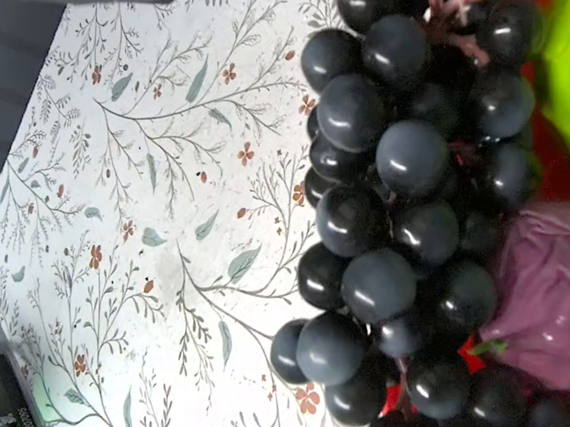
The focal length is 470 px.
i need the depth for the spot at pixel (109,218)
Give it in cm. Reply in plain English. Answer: That's 42.6 centimetres.
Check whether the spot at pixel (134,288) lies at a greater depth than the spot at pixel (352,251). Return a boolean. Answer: true
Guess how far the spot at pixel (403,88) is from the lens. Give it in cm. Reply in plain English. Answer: Somewhere near 11.7 centimetres.
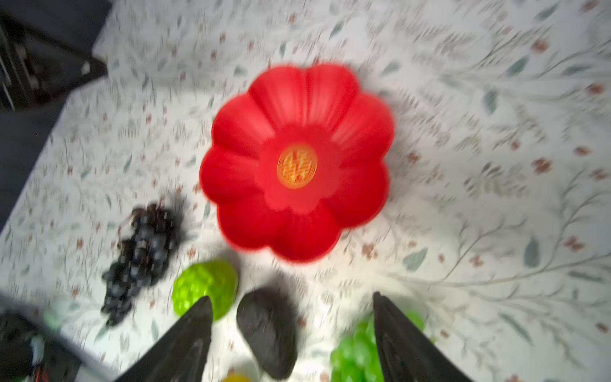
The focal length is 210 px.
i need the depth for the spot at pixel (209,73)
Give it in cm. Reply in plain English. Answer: That's 41.3 centimetres.
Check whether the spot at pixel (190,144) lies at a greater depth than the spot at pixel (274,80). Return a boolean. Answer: true
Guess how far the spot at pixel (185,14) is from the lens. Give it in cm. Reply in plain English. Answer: Somewhere near 48.1 centimetres.
